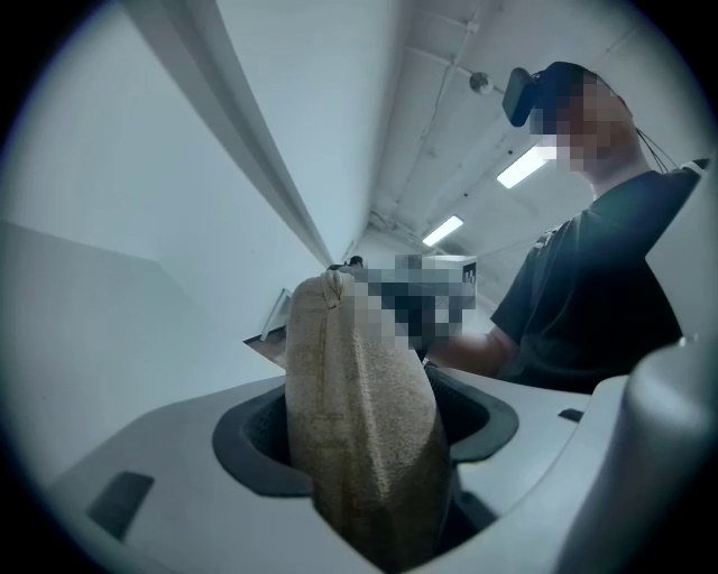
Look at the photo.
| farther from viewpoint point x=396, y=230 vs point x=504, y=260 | point x=396, y=230 |
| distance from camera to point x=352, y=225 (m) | 3.11 |
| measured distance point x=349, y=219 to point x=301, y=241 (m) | 1.09 |
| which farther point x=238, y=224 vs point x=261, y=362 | point x=238, y=224 |
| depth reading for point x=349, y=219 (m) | 2.63 |
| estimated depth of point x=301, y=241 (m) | 1.84 |
